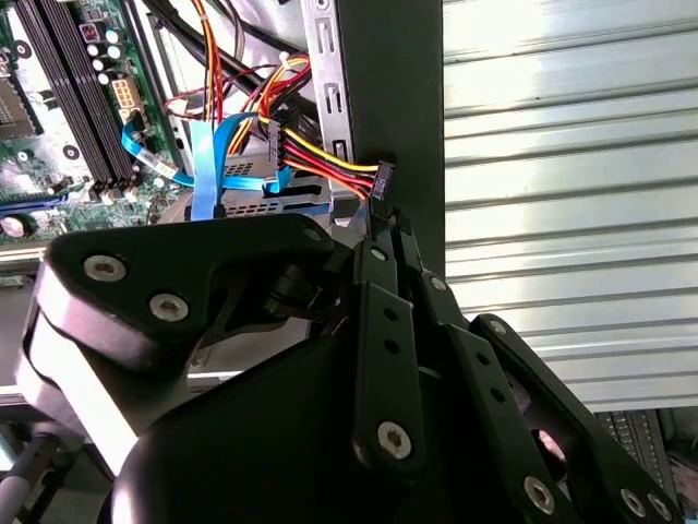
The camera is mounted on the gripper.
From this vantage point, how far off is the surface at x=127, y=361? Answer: around 6.9 centimeters
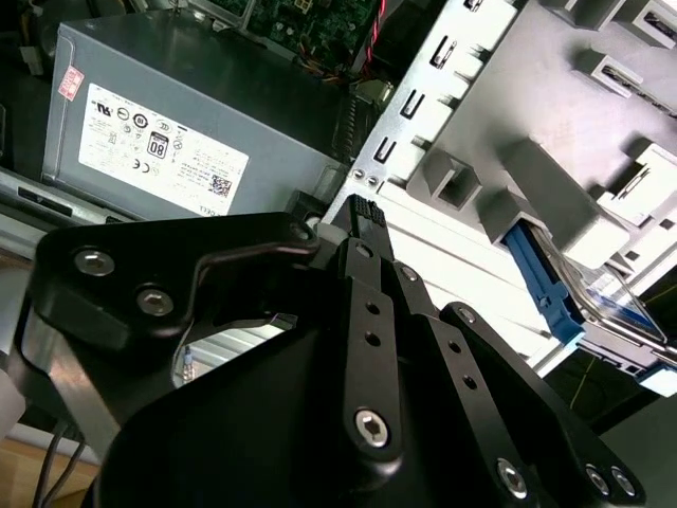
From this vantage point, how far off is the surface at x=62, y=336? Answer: around 6.9 centimeters
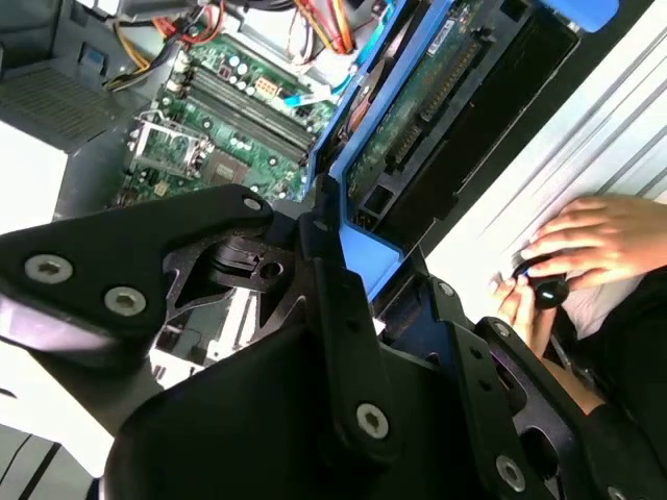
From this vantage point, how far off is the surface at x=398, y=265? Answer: around 12.7 centimeters
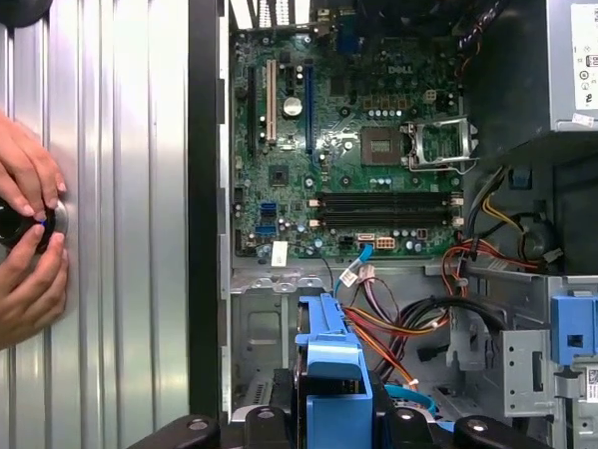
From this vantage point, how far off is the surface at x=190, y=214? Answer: around 26.6 centimeters
